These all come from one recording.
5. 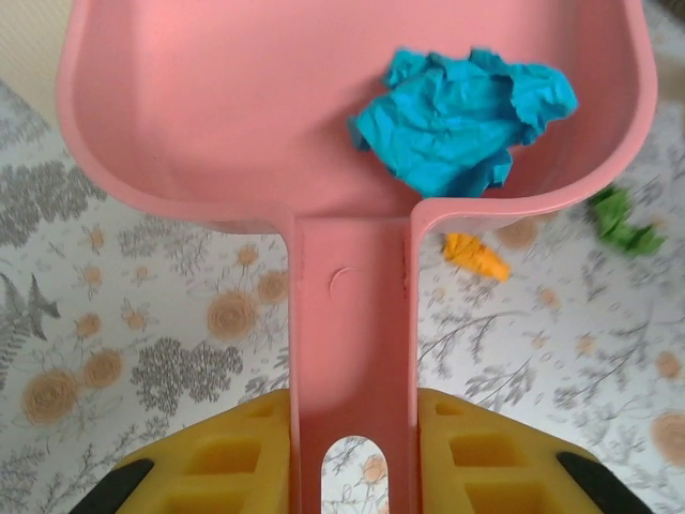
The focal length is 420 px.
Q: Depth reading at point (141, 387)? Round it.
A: approximately 32 centimetres
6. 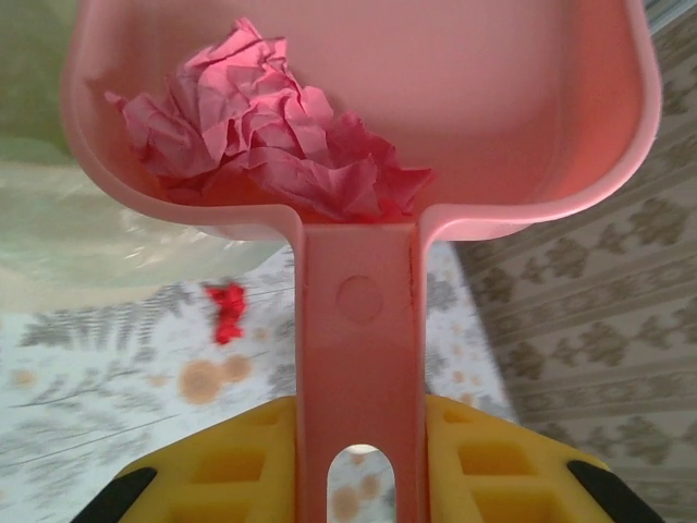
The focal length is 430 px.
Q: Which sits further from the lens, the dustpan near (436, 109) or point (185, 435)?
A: point (185, 435)
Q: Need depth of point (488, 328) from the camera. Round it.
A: approximately 80 centimetres
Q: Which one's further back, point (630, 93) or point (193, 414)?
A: point (193, 414)
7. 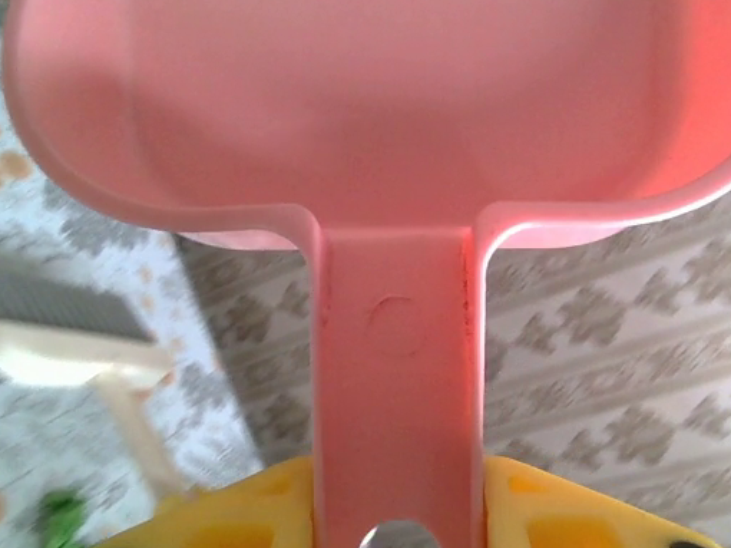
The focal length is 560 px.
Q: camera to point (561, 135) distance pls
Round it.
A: approximately 12 centimetres
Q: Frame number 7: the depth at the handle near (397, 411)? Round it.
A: approximately 8 centimetres
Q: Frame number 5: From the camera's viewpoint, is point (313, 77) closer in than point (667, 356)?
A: yes
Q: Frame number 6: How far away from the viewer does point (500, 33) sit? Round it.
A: approximately 12 centimetres
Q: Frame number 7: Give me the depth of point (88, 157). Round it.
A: approximately 10 centimetres
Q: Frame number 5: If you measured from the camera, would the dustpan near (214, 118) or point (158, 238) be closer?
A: the dustpan near (214, 118)
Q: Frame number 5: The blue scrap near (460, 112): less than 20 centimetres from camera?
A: yes
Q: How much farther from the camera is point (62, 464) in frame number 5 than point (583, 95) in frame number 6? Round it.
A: 18 centimetres
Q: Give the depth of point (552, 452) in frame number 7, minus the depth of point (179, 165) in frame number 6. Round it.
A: 51 centimetres
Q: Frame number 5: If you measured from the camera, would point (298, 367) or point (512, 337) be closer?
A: point (298, 367)
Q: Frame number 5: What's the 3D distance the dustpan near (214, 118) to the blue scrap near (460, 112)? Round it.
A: approximately 7 centimetres
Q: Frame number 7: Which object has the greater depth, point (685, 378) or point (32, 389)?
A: point (685, 378)
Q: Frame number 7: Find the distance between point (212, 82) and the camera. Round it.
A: approximately 12 centimetres
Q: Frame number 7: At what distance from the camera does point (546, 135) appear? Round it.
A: approximately 12 centimetres
